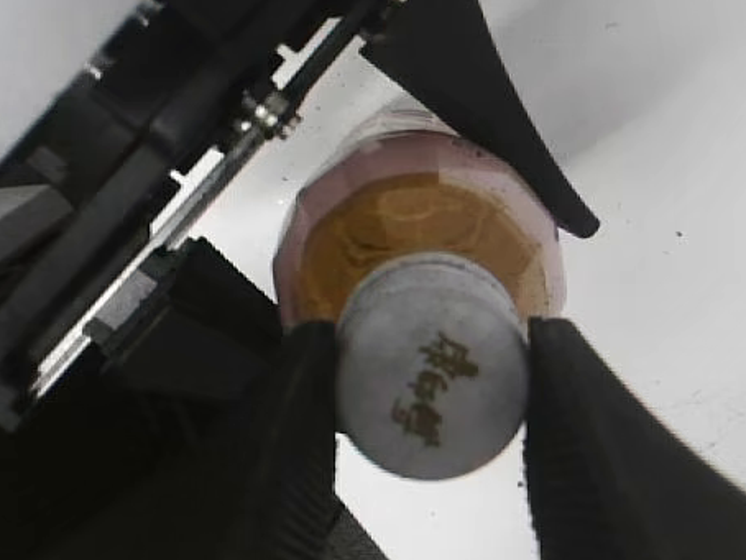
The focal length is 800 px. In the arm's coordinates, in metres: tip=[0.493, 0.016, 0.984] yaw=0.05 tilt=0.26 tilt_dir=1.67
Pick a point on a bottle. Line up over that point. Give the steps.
Bottle: at (444, 278)
Going straight down, the gripper lands at: (434, 383)
Error right in the picture: about 0.002 m
Error up in the picture: about 0.017 m
Picture right, in the arm's axes = (cos(yaw), sin(yaw)) = (cos(0.05), sin(0.05)) = (0.999, 0.050)
Picture up, in the arm's axes = (-sin(yaw), cos(yaw)) = (-0.050, 0.999)
Move = error right * picture right + error up * picture up = 0.002 * (0.999, 0.050) + 0.017 * (-0.050, 0.999) = (0.001, 0.017) m
Goal = tip + move = (0.493, 0.016) + (0.001, 0.017) = (0.494, 0.033) m
Length of the move = sqrt(0.001^2 + 0.017^2) = 0.017 m
Lined up before the move (within 0.02 m)? 0.017 < 0.02, so yes
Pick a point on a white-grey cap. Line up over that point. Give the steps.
White-grey cap: at (432, 371)
Going straight down, the gripper lands at: (434, 383)
Error right in the picture: about 0.000 m
Error up in the picture: about 0.005 m
Picture right, in the arm's axes = (cos(yaw), sin(yaw)) = (cos(0.05), sin(0.05)) = (0.999, 0.050)
Picture up, in the arm's axes = (-sin(yaw), cos(yaw)) = (-0.050, 0.999)
Move = error right * picture right + error up * picture up = 0.000 * (0.999, 0.050) + 0.005 * (-0.050, 0.999) = (0.000, 0.005) m
Goal = tip + move = (0.493, 0.016) + (0.000, 0.005) = (0.493, 0.021) m
Length of the move = sqrt(0.000^2 + 0.005^2) = 0.005 m
Lined up before the move (within 0.02 m)? 0.005 < 0.02, so yes
